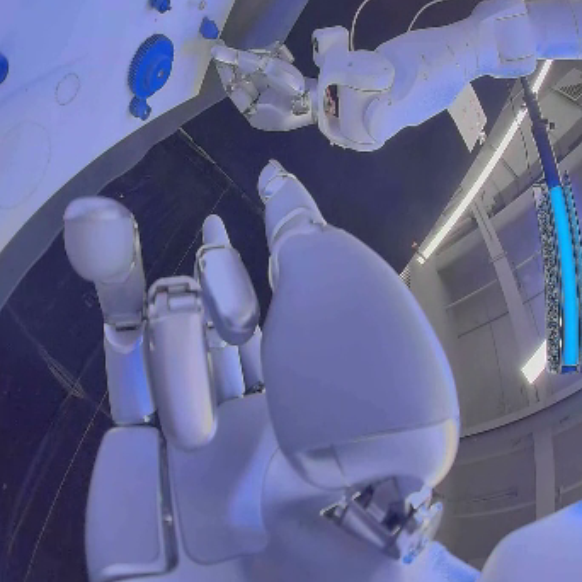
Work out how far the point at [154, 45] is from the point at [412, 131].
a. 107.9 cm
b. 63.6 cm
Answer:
a.
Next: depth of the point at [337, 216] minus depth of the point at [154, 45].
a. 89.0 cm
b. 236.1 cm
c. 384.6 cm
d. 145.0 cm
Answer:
a.
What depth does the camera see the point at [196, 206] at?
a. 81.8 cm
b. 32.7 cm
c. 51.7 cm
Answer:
a.
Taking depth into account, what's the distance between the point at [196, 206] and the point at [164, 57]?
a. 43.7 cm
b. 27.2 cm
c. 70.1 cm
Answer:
c.
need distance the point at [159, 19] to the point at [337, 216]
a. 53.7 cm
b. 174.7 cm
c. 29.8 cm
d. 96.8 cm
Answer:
d.
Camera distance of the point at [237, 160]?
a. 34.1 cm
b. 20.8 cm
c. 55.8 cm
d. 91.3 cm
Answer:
d.
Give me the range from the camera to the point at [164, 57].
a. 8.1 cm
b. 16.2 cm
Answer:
b.
